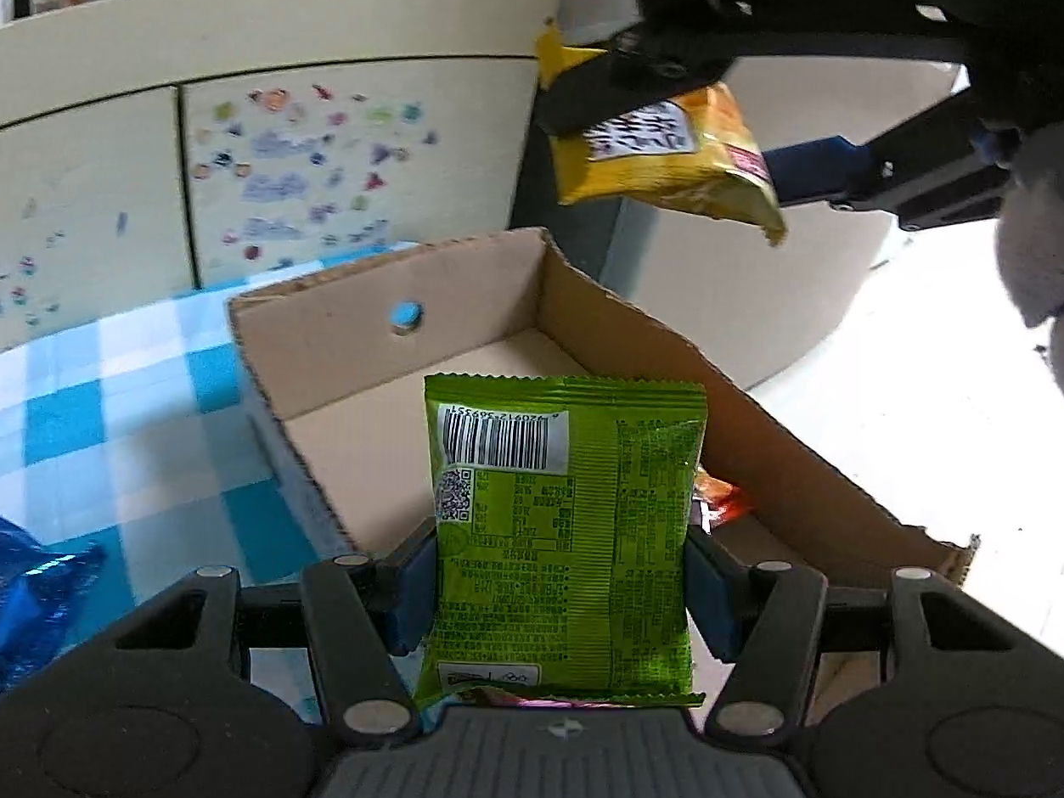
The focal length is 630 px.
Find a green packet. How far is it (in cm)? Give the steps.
Location: (564, 534)
Edge pixels: (436, 540), (684, 545)
Span in the image = sqrt((684 - 436)^2 + (545 - 540)^2) = 248 px
Real span ≈ 5.5 cm
Distance = focal length * real span / span in the image = 630 * 5.5 / 248 = 14.0 cm
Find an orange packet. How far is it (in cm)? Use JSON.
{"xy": [725, 499], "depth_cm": 28.4}
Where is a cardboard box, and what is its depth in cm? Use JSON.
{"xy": [636, 332], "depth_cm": 34.0}
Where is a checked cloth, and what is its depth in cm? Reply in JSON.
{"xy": [74, 399], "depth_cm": 28.0}
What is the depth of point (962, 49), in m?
0.086
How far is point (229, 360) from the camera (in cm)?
33.3
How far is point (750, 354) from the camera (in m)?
0.797
